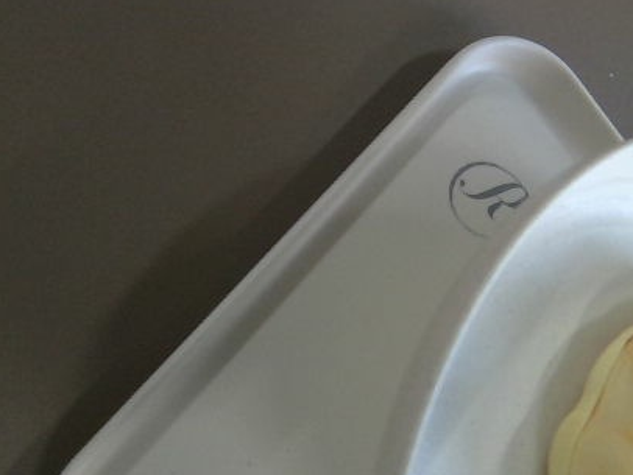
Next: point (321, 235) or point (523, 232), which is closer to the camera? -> The closer one is point (523, 232).
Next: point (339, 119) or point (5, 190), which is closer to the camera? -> The closer one is point (5, 190).
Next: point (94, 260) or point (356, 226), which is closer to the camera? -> The closer one is point (94, 260).
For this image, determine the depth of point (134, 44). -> About 0.201 m from the camera.
